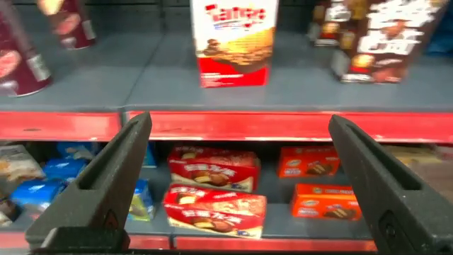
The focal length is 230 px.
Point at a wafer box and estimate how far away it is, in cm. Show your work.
Position in the image: (233, 39)
Edge pixels: (195, 43), (272, 43)
Apparent size = 272 - 195 = 77 px
True size ≈ 11.4 cm
Depth = focal length * true size / apparent size = 230 * 11.4 / 77 = 34.1 cm
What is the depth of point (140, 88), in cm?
36.5
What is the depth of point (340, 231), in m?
0.609
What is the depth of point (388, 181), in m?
0.080
